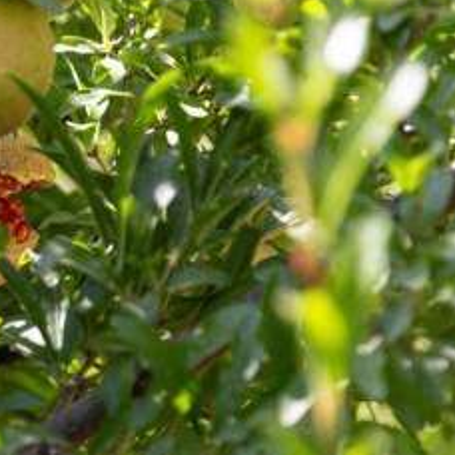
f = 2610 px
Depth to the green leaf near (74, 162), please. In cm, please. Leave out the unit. 107
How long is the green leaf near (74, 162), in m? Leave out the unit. 0.07
